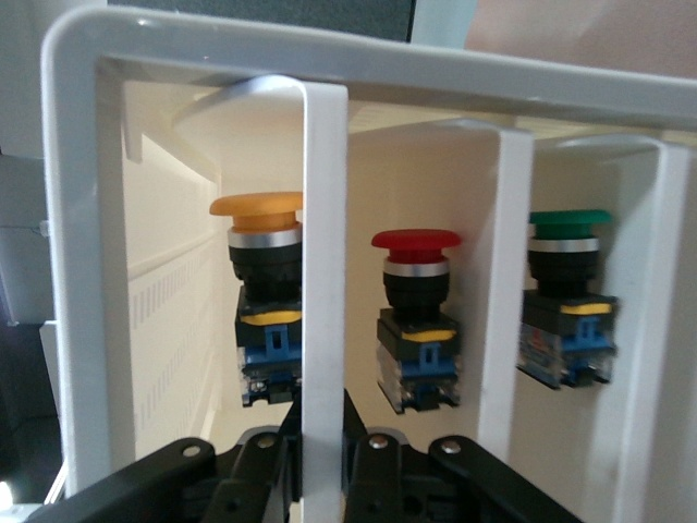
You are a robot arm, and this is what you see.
Out of point (x=106, y=106) and point (x=551, y=165), the one further from the camera is point (x=551, y=165).
From the look of it, point (x=560, y=282) is 18 cm from the camera.
The actual distance between point (x=523, y=220) and point (x=560, y=282) is close to 6 cm.
Relative to the camera, point (x=94, y=128) sits at a depth of 11 cm.
The picture puts point (x=523, y=220) at a depth of 14 cm.
Point (x=450, y=446) is at a depth of 12 cm.
Seen from the camera, point (x=616, y=388) lies at a depth of 18 cm.
